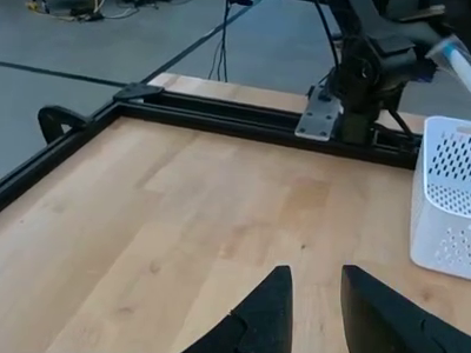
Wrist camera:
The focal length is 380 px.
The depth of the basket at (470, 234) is 13.3 in.
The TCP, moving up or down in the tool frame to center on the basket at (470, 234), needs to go 3.1 in down.
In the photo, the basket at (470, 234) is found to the right of the gripper.
